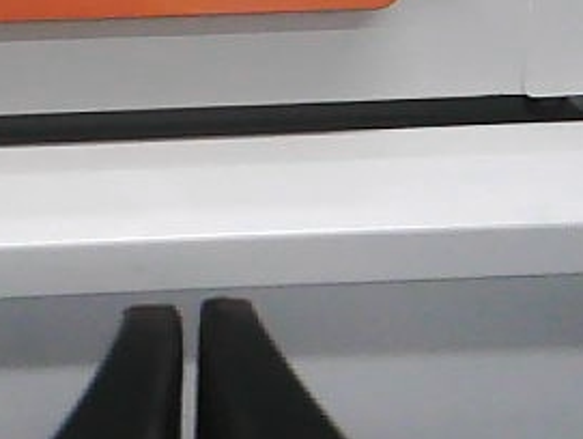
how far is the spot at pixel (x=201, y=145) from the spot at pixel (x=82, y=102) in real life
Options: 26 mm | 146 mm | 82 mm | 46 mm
46 mm
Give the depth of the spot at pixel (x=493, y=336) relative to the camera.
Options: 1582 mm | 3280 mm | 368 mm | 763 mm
368 mm
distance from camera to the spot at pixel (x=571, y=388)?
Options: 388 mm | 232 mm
388 mm
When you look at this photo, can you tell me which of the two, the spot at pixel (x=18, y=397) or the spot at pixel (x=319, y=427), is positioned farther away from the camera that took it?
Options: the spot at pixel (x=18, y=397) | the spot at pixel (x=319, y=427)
the spot at pixel (x=18, y=397)
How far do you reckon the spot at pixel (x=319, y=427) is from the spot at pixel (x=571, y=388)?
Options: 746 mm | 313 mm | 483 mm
313 mm
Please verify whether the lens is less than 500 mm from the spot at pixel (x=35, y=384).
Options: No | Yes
Yes
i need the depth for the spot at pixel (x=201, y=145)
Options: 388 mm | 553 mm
388 mm
